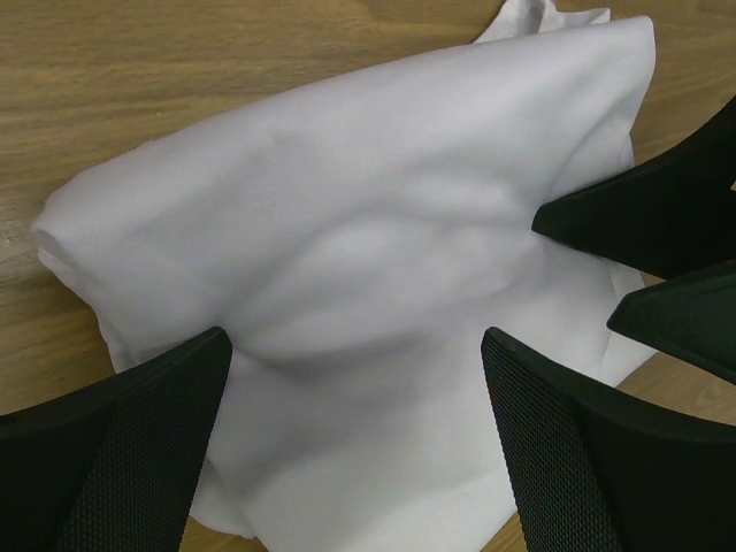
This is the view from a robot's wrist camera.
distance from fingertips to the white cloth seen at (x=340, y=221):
38 mm
